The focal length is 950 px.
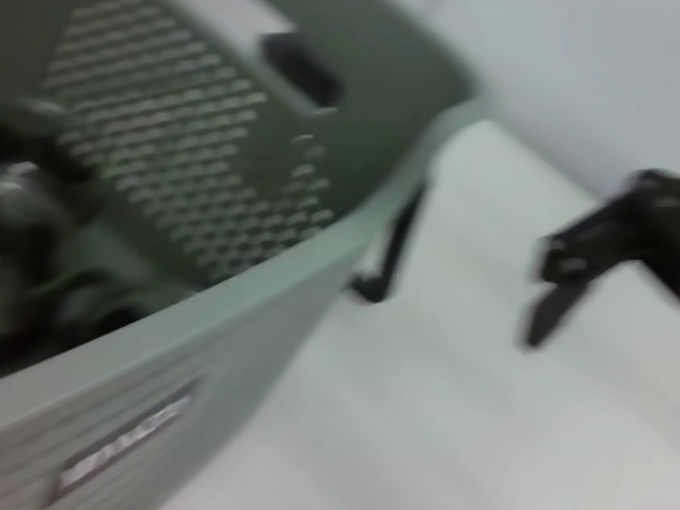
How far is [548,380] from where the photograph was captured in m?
0.616

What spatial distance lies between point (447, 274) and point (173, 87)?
0.271m

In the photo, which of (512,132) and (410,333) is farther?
(512,132)

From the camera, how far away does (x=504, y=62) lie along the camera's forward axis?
933 mm

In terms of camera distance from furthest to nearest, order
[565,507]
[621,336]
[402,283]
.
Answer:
[621,336] → [402,283] → [565,507]

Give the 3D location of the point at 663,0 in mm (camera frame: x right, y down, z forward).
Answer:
(286, -226, 846)

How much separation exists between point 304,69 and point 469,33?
499mm

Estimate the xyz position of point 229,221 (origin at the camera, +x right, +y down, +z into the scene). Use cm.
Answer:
(-5.3, -1.6, 45.6)

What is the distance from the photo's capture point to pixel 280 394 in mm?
477

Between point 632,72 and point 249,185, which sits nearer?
point 249,185

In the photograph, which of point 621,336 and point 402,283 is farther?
point 621,336

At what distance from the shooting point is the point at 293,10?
41.7 centimetres

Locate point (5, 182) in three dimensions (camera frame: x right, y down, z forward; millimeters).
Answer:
(-145, -31, 411)

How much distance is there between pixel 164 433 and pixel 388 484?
7.71 inches

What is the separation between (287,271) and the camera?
270mm

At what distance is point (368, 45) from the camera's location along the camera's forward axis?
40.2 cm

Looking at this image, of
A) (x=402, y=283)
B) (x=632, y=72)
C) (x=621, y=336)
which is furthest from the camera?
(x=632, y=72)

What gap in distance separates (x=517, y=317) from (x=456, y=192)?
0.147 m

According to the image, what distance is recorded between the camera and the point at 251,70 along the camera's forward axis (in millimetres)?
436

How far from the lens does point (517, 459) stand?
1.753ft

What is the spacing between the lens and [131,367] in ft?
0.696

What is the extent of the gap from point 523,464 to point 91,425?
1.138 ft

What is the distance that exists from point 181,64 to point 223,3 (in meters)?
0.230
